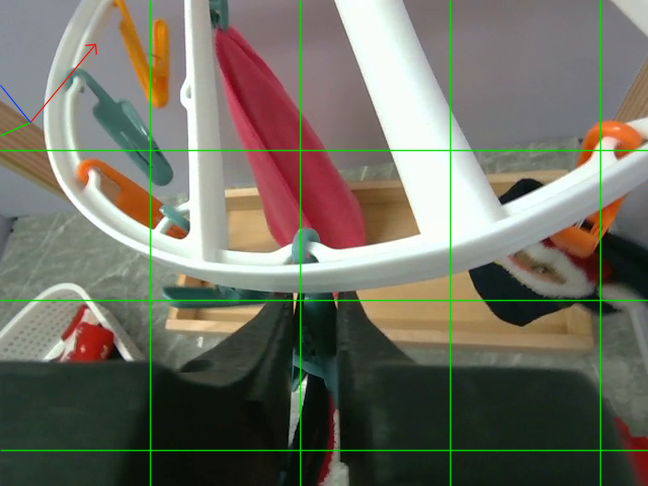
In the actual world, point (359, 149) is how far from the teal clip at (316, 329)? roughly 53.7 centimetres
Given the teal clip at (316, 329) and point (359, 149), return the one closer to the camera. the teal clip at (316, 329)
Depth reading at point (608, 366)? roughly 47.3 centimetres
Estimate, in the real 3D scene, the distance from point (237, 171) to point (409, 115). roughly 60.5 centimetres
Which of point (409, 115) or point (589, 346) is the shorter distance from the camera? point (409, 115)
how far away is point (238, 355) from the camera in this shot roughly 8.0 centimetres
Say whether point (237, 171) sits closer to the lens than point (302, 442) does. nope
